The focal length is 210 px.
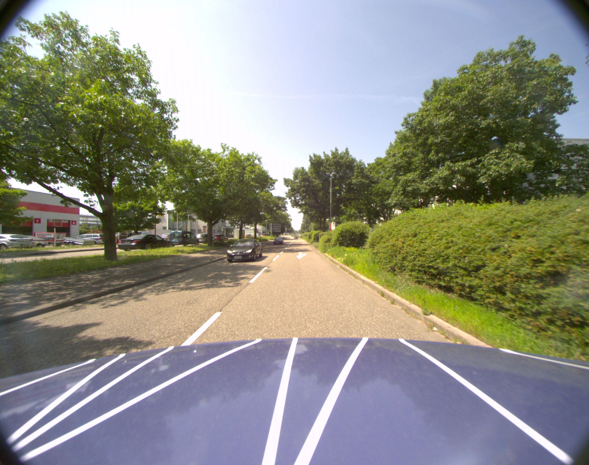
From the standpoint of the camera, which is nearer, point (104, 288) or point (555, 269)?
point (555, 269)

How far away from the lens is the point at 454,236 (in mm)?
4271

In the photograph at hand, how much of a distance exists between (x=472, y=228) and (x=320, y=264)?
24.6ft

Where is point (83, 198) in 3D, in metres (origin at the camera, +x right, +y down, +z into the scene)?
(-10.58, -1.81, 10.33)

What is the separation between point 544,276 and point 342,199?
30068mm

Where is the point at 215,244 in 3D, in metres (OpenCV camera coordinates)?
(-9.06, 1.07, 23.25)

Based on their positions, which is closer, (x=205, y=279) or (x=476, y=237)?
(x=476, y=237)

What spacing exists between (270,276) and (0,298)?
729 centimetres

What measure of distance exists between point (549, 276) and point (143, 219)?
32.2 metres

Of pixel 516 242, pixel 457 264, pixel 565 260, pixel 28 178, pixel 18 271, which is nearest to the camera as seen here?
pixel 565 260

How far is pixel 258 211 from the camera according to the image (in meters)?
37.8

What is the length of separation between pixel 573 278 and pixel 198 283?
28.1ft

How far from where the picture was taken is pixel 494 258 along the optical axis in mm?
3312

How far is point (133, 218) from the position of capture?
83.9 feet

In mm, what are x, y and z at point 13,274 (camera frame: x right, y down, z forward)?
(-10102, 1407, 7415)

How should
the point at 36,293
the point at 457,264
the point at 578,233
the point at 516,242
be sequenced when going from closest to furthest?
the point at 578,233 → the point at 516,242 → the point at 457,264 → the point at 36,293

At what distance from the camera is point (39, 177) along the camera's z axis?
8.53m

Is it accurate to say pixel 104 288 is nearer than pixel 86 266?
Yes

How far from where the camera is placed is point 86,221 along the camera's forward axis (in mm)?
64042

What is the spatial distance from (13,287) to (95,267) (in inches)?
116

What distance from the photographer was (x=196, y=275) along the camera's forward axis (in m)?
9.12

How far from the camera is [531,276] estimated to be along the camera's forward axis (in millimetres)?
2574

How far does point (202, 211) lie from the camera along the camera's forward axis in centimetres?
1989
